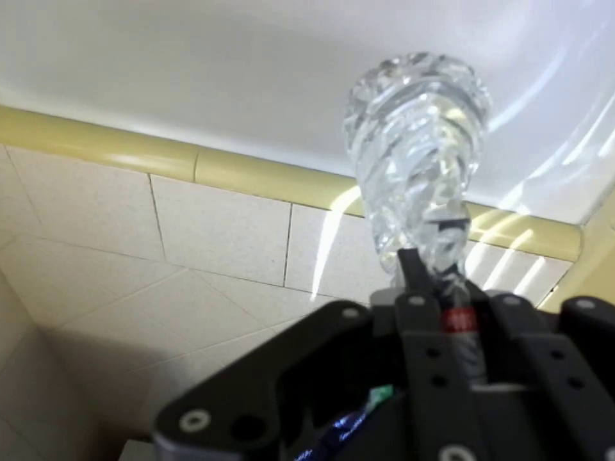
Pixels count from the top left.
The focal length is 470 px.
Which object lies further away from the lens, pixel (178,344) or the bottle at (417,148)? Pixel (178,344)
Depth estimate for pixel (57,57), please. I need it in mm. 376 mm
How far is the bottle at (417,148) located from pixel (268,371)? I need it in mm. 98 mm
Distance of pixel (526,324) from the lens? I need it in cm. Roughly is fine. 11 cm
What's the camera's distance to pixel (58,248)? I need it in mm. 463 mm
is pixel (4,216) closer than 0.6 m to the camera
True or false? True
